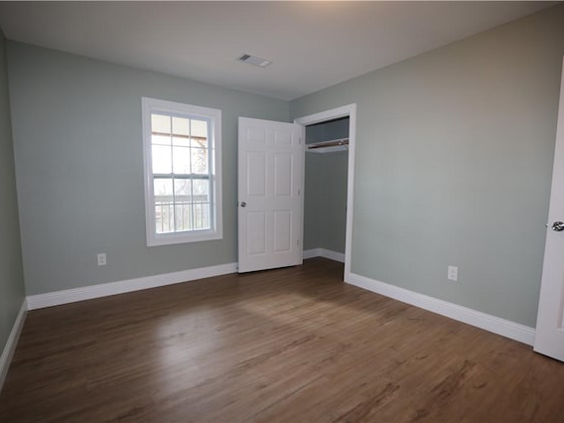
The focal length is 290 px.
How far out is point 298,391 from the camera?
5.73 feet

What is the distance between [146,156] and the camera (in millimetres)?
3319

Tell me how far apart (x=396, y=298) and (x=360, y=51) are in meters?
2.54

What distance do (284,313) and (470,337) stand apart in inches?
61.1

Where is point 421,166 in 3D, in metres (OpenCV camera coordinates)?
(1.38, -0.45, 2.97)

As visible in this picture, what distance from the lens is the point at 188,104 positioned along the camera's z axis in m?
3.57

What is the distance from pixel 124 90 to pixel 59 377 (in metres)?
2.73

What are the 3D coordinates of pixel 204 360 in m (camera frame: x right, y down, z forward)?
(-0.54, 1.04, 2.03)

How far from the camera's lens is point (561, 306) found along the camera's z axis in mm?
2110

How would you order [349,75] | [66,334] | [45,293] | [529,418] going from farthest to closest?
[349,75] → [45,293] → [66,334] → [529,418]

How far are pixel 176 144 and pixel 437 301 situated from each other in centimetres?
335

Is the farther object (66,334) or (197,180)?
(197,180)

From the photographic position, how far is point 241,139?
3855 millimetres

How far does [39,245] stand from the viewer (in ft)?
9.13

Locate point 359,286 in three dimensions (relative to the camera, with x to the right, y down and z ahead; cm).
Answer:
(94, 90, 358)

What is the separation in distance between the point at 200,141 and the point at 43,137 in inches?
63.8

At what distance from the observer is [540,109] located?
88.3 inches

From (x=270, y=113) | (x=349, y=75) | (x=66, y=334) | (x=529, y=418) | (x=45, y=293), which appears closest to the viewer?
(x=529, y=418)

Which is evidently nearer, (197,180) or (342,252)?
(197,180)

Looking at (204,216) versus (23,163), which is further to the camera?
(204,216)

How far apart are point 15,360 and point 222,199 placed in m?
2.54

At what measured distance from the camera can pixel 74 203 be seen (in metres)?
2.94

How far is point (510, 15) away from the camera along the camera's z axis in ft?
7.43
